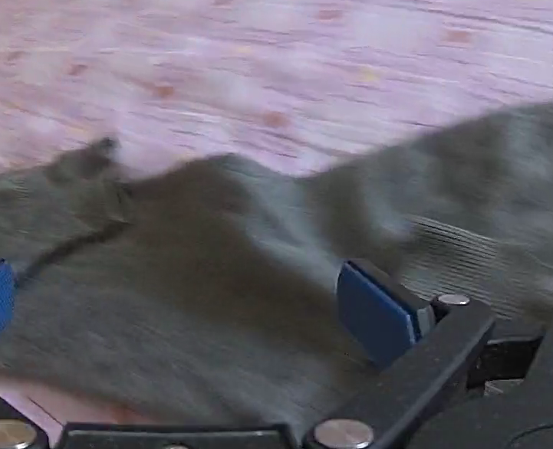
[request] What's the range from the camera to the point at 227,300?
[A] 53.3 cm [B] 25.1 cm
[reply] [B] 25.1 cm
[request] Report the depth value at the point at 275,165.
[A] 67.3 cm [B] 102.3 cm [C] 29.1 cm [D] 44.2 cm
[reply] [C] 29.1 cm
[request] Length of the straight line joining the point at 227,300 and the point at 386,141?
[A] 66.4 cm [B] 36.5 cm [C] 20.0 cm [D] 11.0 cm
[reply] [D] 11.0 cm
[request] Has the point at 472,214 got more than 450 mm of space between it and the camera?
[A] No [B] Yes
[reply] [A] No
